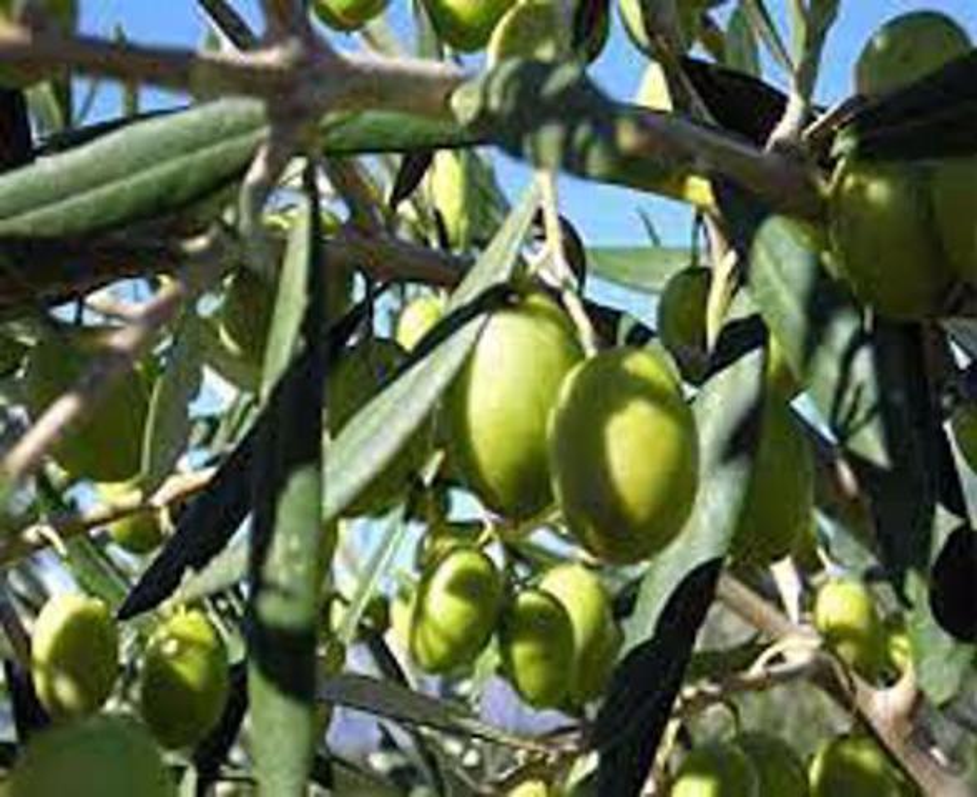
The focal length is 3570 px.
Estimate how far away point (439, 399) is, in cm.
38.5
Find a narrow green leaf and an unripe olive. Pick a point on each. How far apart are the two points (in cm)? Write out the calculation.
Narrow green leaf: at (421, 377), depth ≈ 38.5 cm
Unripe olive: at (510, 404), depth ≈ 36.8 cm
Difference in the image plane ≈ 1.0 cm
Depth difference = 38.5 - 36.8 = 1.7 cm
Straight-line distance = sqrt(difference in the image plane^2 + depth difference^2) = sqrt(1.0^2 + 1.7^2) = 2.0 cm
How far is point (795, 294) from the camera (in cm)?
38.9
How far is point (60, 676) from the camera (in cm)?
43.9
